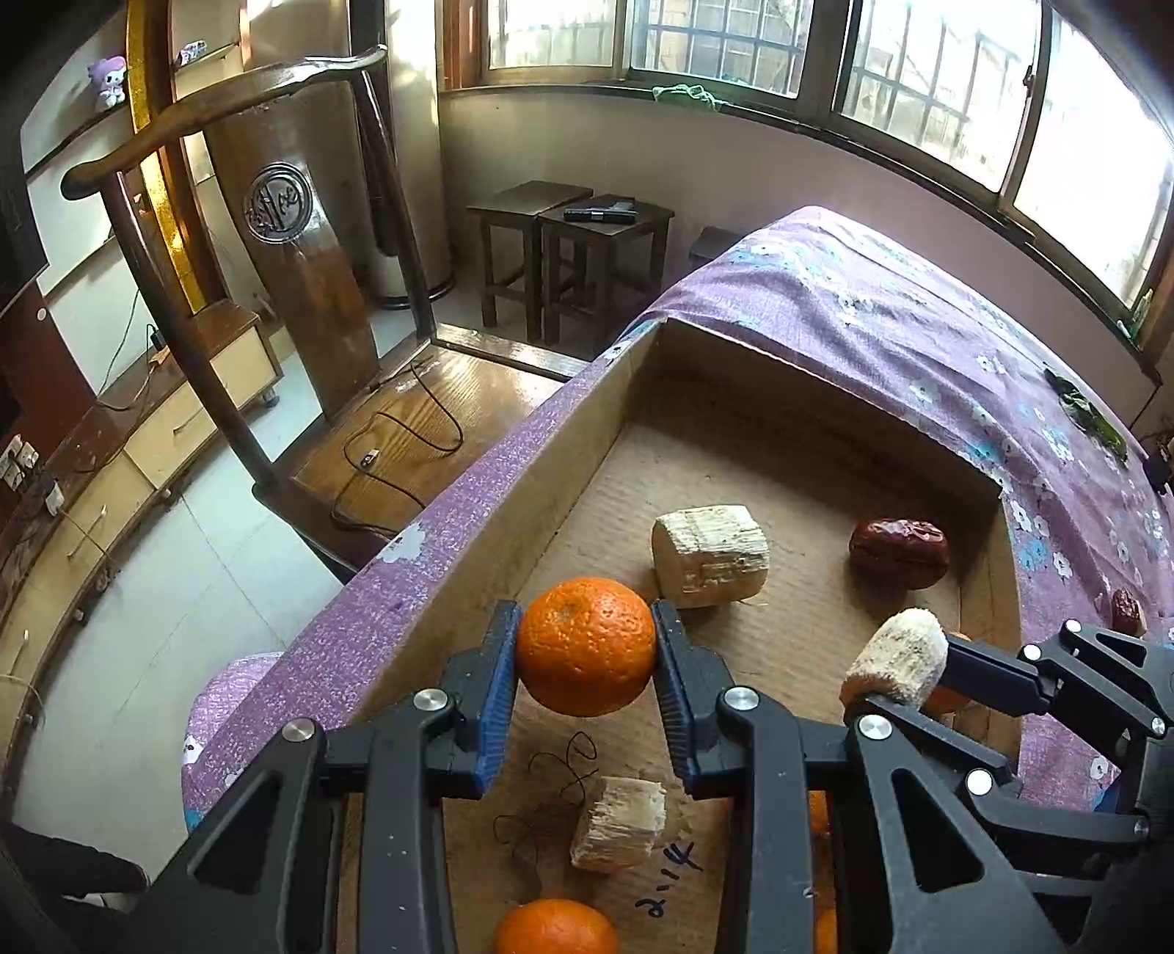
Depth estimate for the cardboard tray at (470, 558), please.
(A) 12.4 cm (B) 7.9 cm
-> (A)
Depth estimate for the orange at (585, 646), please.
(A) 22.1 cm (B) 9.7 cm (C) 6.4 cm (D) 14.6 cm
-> (B)
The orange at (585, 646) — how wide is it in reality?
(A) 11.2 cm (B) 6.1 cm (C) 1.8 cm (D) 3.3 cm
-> (D)
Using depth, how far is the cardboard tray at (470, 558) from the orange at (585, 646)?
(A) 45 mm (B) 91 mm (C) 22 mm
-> (A)
